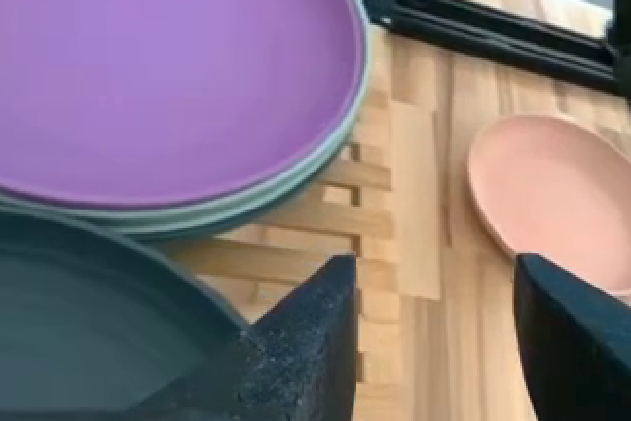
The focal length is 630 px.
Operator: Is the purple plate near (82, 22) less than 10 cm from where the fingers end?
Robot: nope
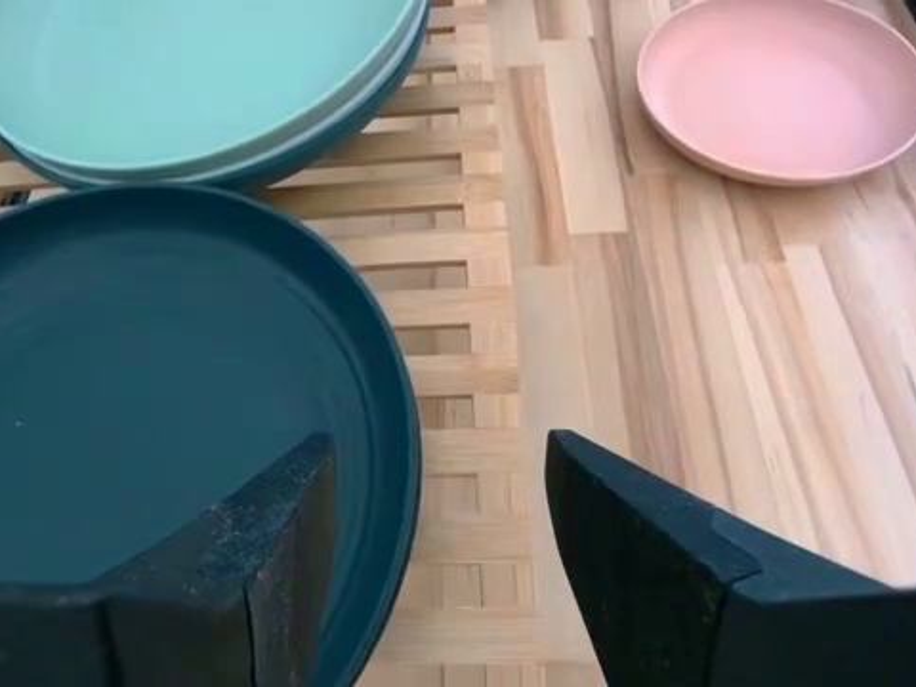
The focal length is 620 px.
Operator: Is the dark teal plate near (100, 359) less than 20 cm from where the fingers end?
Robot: yep
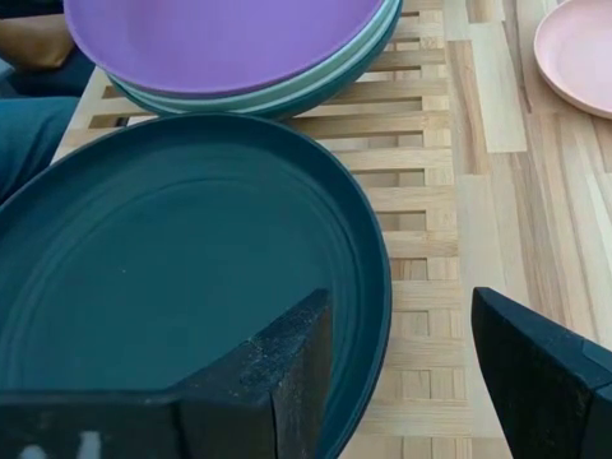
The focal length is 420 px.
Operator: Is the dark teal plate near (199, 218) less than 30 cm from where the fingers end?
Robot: yep
